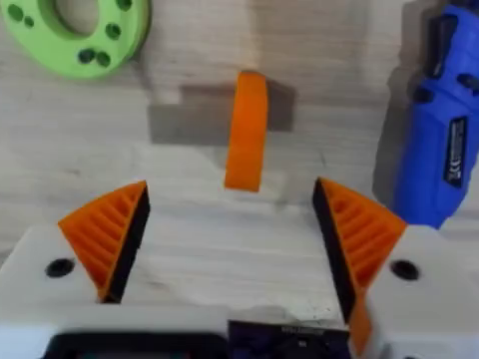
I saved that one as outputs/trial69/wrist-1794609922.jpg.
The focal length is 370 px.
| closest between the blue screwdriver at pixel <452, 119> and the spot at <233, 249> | blue screwdriver at pixel <452, 119> |
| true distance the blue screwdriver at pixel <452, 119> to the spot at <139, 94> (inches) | 8.1 |
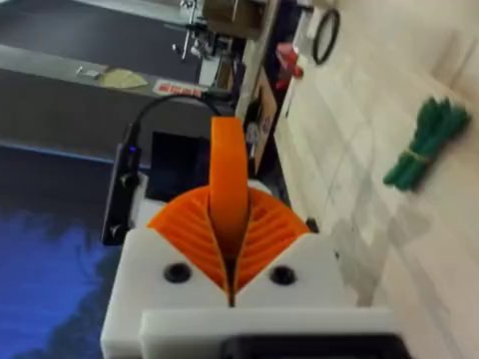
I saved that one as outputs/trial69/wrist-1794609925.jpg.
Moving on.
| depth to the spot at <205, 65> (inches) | 209.8 |
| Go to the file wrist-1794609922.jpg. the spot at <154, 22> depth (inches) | 9.3 |
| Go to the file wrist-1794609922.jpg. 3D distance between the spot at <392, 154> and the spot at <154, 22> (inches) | 7.8 |
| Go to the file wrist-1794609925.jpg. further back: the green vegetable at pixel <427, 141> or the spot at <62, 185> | spot at <62, 185> |
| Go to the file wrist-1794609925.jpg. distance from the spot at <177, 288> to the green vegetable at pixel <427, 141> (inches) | 11.3 |
